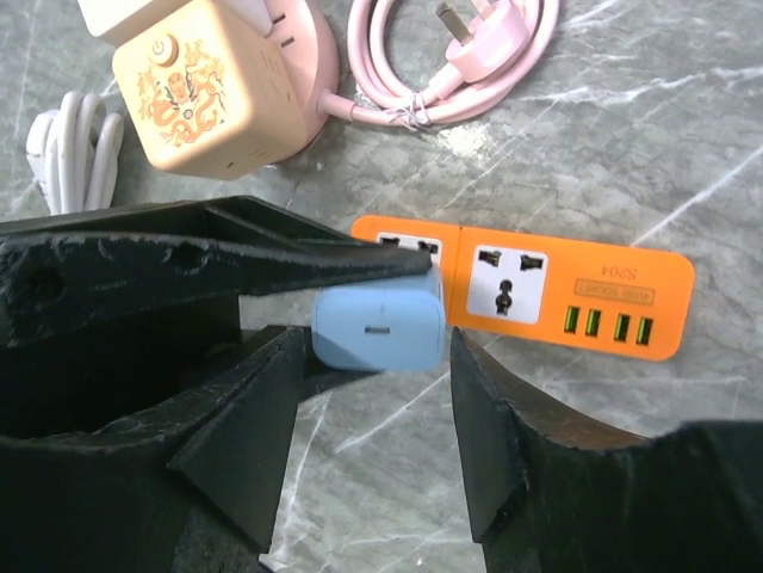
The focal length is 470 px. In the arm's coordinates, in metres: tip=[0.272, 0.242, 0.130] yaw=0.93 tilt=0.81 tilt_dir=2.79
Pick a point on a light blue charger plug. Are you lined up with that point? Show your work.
Light blue charger plug: pixel (377, 325)
Going straight down, the gripper lands at: (444, 295)
Gap right in the picture ≈ 0.002 m
Gap up in the picture ≈ 0.006 m (measured in the arm's xy plane; from this camera angle, the point appears below the landing spot)
Picture right, in the arm's axes = (cos(yaw), sin(yaw)) = (cos(0.93), sin(0.93)) = (0.598, 0.802)
Picture up, in the arm's axes = (-sin(yaw), cos(yaw)) = (-0.802, 0.598)
Move = gap right × picture right + gap up × picture up = 0.002 × (0.598, 0.802) + 0.006 × (-0.802, 0.598) = (-0.004, 0.005) m
Target = tip + move = (0.272, 0.242) + (-0.004, 0.005) = (0.268, 0.247) m
Distance to move = √((-0.004)² + 0.005²) = 0.006 m
Lined up (within 0.02 m)? 0.006 < 0.02, so yes
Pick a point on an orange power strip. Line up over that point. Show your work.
Orange power strip: pixel (615, 299)
Going straight down, the gripper lands at: (444, 295)
Gap right in the picture ≈ 0.084 m
Gap up in the picture ≈ 0.005 m
Picture right, in the arm's axes = (cos(yaw), sin(yaw)) = (cos(0.93), sin(0.93)) = (0.598, 0.802)
Picture up, in the arm's axes = (-sin(yaw), cos(yaw)) = (-0.802, 0.598)
Move = gap right × picture right + gap up × picture up = 0.084 × (0.598, 0.802) + 0.005 × (-0.802, 0.598) = (0.046, 0.070) m
Target = tip + move = (0.272, 0.242) + (0.046, 0.070) = (0.318, 0.312) m
Distance to move = √(0.046² + 0.070²) = 0.084 m
Lined up before moving (within 0.02 m)? 0.084 ≥ 0.02, so no
